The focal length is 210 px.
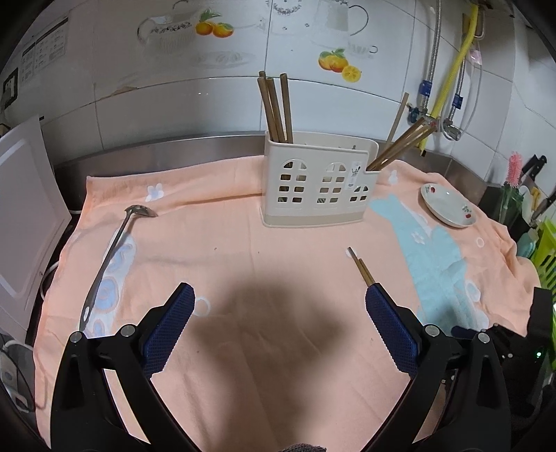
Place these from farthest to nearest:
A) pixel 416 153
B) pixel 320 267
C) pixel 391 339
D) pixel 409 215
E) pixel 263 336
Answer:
1. pixel 416 153
2. pixel 409 215
3. pixel 320 267
4. pixel 263 336
5. pixel 391 339

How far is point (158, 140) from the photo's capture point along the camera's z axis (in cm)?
33.2

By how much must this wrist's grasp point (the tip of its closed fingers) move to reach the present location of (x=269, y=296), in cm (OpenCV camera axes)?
(-1.3, 5.4, 12.5)

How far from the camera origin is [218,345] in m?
0.199

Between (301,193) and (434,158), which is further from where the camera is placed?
(434,158)

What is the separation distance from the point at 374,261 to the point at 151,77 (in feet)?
1.627

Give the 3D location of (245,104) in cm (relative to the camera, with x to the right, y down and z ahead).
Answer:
(-6.4, -22.0, 34.7)

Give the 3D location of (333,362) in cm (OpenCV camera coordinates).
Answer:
(5.9, 15.1, 19.5)

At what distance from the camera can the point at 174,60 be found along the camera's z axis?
25.1 centimetres

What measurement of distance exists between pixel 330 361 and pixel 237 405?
0.360 feet

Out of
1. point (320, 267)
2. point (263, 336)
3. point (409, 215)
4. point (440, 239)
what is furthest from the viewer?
point (409, 215)

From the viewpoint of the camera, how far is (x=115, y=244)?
0.255m

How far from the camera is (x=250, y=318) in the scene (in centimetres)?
23.0

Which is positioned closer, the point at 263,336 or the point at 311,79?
the point at 263,336

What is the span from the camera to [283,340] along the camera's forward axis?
21.3 cm

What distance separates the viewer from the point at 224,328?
0.215 m

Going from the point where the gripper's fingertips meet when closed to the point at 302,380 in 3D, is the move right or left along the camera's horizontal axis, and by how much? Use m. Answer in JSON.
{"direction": "right", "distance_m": 0.024}

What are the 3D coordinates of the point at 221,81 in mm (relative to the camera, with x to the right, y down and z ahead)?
(-102, -251, 305)

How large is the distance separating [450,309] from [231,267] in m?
0.351

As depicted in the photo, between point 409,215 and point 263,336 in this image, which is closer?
point 263,336

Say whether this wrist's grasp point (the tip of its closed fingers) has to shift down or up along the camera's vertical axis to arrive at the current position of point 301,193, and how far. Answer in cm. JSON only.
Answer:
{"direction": "up", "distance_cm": 8.2}

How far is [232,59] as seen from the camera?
282 mm

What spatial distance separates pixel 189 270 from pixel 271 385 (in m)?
0.177

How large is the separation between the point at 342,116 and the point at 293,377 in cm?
46.6

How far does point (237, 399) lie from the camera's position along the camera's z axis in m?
0.155

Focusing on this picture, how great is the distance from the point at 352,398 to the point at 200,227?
1.054 feet

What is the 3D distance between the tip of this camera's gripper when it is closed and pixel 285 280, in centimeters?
15.1
